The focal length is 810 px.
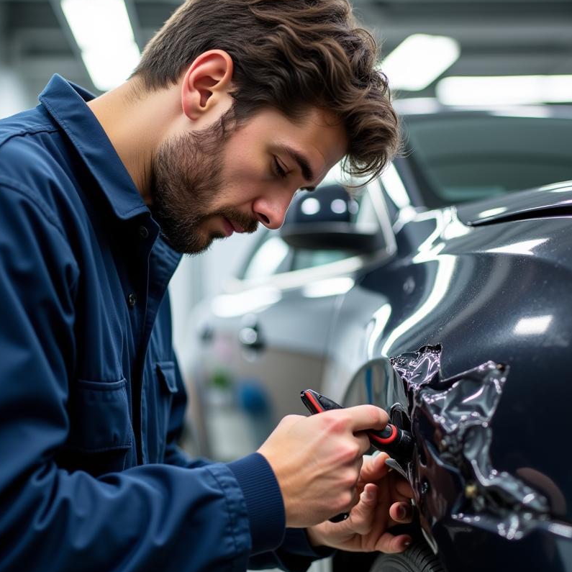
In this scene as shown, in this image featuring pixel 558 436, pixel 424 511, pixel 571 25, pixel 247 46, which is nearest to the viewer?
pixel 558 436

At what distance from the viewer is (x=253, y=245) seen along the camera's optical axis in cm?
311

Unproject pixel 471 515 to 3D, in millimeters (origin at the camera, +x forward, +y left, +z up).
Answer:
(935, -213, -264)

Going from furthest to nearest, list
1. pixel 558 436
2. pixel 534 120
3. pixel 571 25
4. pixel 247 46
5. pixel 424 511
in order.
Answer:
1. pixel 571 25
2. pixel 534 120
3. pixel 247 46
4. pixel 424 511
5. pixel 558 436

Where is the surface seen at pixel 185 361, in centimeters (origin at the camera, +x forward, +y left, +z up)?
(317, 39, -30)

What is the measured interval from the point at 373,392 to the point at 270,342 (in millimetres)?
847

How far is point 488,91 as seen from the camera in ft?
27.9

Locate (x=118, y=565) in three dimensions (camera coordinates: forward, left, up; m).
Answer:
(0.87, 0.18, -0.30)

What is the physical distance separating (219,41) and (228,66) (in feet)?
0.26

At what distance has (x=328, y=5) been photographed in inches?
51.3

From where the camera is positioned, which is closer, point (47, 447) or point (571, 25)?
point (47, 447)

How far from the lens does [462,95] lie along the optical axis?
8.50 meters

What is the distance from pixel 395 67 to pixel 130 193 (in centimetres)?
676

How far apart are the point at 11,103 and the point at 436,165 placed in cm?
636

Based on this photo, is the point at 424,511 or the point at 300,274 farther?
the point at 300,274

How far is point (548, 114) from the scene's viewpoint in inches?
88.8

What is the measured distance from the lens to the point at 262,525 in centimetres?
96

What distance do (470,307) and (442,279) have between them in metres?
0.17

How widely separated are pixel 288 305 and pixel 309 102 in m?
0.94

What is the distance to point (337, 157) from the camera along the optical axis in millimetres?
1338

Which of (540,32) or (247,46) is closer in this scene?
(247,46)

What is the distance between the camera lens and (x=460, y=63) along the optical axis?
820 cm

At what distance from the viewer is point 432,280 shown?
4.14ft
